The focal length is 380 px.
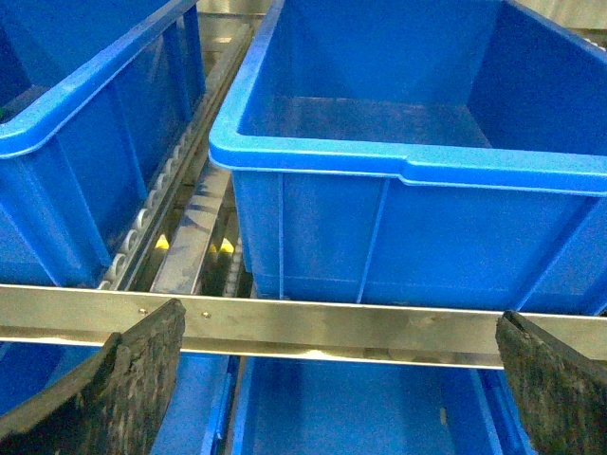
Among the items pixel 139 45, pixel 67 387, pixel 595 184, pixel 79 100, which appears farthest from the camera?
pixel 139 45

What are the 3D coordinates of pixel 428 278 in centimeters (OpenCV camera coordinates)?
(9.9, 3.6, 29.9)

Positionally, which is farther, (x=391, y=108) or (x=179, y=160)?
(x=391, y=108)

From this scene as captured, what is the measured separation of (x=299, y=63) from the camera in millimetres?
624

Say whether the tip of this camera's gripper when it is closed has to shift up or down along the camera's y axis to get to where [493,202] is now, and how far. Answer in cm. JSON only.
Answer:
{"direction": "up", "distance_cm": 4.0}

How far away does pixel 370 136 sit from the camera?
22.36 inches

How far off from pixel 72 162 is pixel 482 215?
11.84 inches

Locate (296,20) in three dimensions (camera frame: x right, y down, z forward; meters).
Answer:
(-0.011, -0.328, 0.581)

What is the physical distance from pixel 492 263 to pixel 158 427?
260mm

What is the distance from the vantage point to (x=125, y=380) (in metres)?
0.073

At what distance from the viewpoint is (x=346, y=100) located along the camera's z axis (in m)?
0.657

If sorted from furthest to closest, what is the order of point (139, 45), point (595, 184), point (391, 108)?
point (391, 108)
point (139, 45)
point (595, 184)

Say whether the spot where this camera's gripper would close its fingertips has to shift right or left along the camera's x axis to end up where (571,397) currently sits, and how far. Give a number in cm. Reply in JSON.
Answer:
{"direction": "right", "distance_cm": 4.6}

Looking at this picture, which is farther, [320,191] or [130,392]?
[320,191]

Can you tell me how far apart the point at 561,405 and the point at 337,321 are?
0.223 m

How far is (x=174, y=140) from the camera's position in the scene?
53.3cm

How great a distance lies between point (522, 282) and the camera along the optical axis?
0.292m

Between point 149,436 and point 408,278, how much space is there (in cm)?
24.8

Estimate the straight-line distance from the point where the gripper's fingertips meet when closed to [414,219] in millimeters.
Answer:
169

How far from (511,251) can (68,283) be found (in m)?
0.367

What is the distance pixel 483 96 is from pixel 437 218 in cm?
43.3

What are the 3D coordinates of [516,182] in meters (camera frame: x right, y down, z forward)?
(0.120, -0.028, 0.212)

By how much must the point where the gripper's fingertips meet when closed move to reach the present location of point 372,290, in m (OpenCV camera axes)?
(0.049, 0.027, 0.214)

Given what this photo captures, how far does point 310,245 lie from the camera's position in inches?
11.07

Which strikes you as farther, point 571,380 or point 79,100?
point 79,100

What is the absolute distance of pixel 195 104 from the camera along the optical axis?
1.945ft

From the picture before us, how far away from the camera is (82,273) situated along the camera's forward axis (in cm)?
32.6
